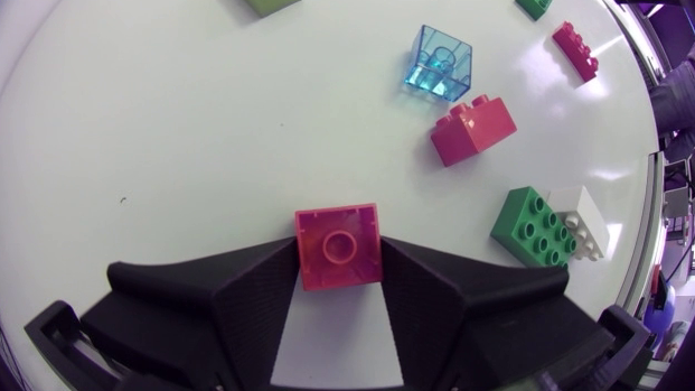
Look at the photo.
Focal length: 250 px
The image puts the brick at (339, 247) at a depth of 101 millimetres.
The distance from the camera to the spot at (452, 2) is 142 millimetres.
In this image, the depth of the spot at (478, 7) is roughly 145 millimetres.
